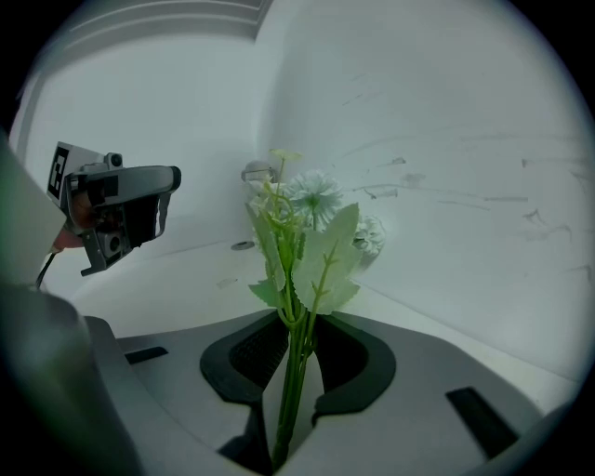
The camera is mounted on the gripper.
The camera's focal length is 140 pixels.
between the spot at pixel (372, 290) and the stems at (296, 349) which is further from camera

That's the spot at pixel (372, 290).

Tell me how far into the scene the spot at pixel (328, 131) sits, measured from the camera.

Roughly 171 mm.

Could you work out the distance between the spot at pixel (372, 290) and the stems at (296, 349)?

My estimate is 133 mm.

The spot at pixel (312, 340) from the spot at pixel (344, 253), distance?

Around 66 mm, point to point.

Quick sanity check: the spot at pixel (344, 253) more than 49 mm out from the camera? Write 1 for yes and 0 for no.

1

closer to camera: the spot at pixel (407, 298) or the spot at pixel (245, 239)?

The spot at pixel (407, 298), by the look of it.

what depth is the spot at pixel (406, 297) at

132 mm.

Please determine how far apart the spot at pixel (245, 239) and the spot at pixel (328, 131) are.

I get 383 mm.

